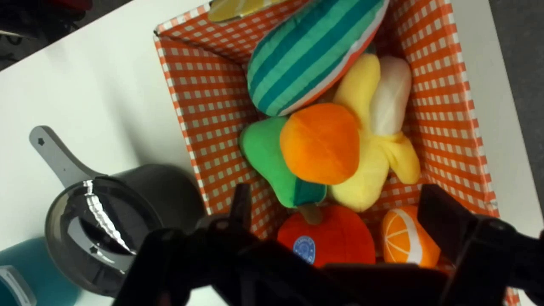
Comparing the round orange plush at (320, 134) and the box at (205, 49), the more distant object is the box.
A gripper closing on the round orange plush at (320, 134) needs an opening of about 0.051 m.
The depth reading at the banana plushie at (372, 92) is 0.208 m.
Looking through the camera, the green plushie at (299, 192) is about 0.232 m away.
